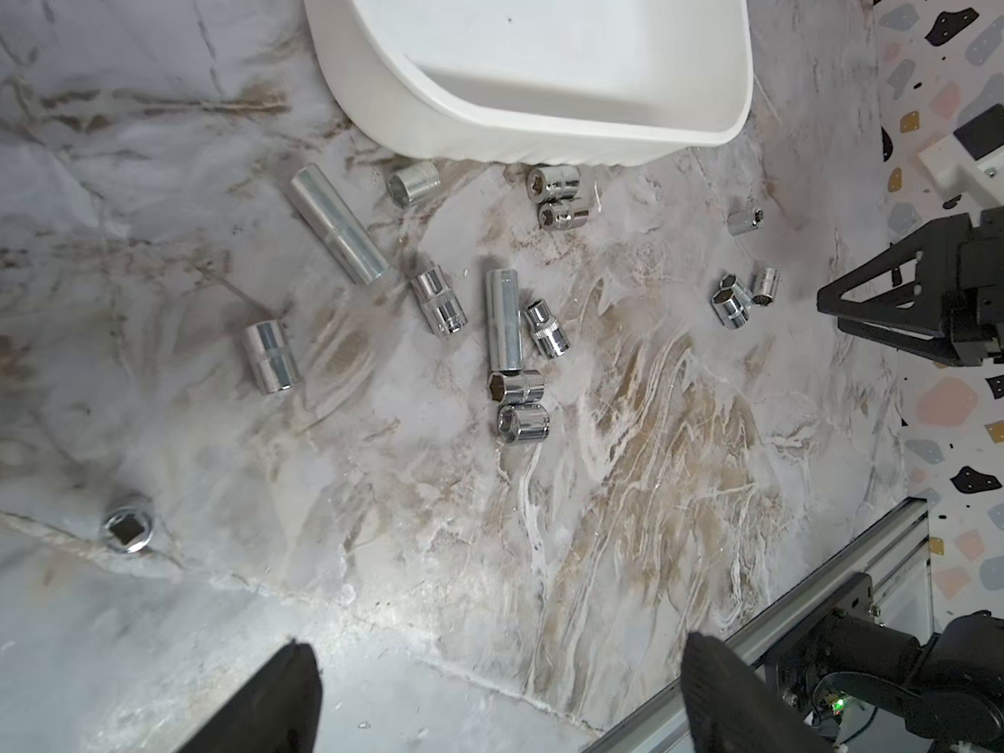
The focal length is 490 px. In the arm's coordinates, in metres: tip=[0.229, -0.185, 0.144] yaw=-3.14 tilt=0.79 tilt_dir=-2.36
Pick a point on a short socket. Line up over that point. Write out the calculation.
Short socket: pixel (521, 420)
Going straight down, the gripper lands at: (315, 534)
Error right in the picture ≈ 0.093 m
Error up in the picture ≈ 0.044 m
Picture right, in the arm's axes = (cos(yaw), sin(yaw)) = (cos(-3.14), sin(-3.14)) = (-1.000, -0.002)
Picture up, in the arm's axes = (-sin(yaw), cos(yaw)) = (0.002, -1.000)
Move = error right × picture right + error up × picture up = 0.093 × (-1.000, -0.002) + 0.044 × (0.002, -1.000) = (-0.093, -0.044) m
Goal = tip + move = (0.229, -0.185) + (-0.093, -0.044) = (0.136, -0.229) m
Length of the move = √((-0.093)² + (-0.044)²) = 0.103 m
Lined up before moving (within 0.02 m)? 0.103 ≥ 0.02, so no
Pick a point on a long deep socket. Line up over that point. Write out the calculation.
Long deep socket: pixel (324, 210)
Going straight down, the gripper lands at: (315, 534)
Error right in the picture ≈ -0.004 m
Error up in the picture ≈ 0.122 m
Picture right, in the arm's axes = (cos(yaw), sin(yaw)) = (cos(-3.14), sin(-3.14)) = (-1.000, -0.002)
Picture up, in the arm's axes = (-sin(yaw), cos(yaw)) = (0.002, -1.000)
Move = error right × picture right + error up × picture up = -0.004 × (-1.000, -0.002) + 0.122 × (0.002, -1.000) = (0.004, -0.122) m
Goal = tip + move = (0.229, -0.185) + (0.004, -0.122) = (0.233, -0.307) m
Length of the move = √(0.004² + (-0.122)²) = 0.122 m
Lined up before moving (within 0.02 m)? 0.122 ≥ 0.02, so no
